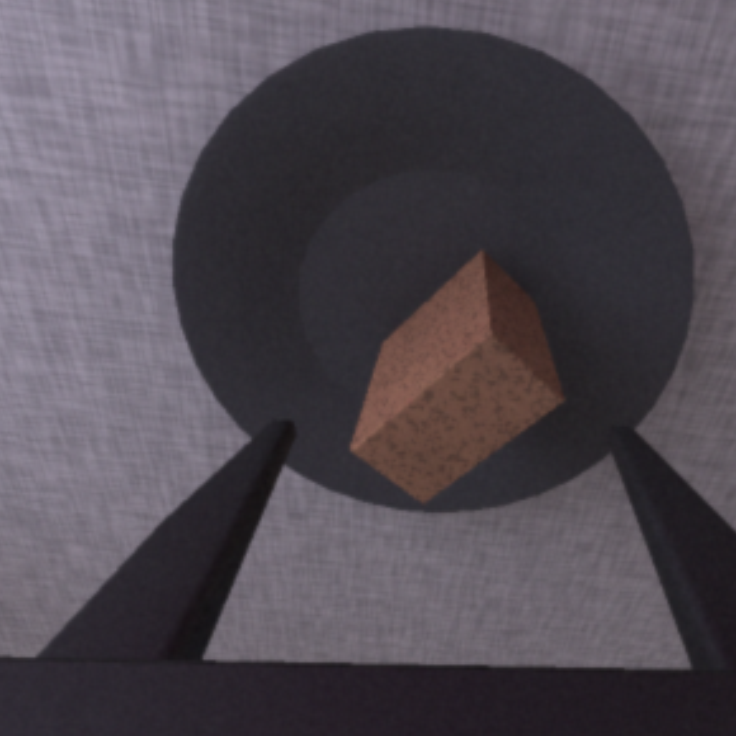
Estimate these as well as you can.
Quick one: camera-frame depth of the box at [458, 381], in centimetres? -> Approximately 15.4 centimetres.
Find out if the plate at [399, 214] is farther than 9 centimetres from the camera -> Yes
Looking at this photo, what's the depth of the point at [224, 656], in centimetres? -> Maybe 41.7 centimetres.
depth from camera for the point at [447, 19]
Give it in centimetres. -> It's 17.7 centimetres away.
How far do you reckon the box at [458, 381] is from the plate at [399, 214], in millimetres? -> It comes to 92 millimetres.
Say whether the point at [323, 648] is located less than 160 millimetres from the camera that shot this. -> No
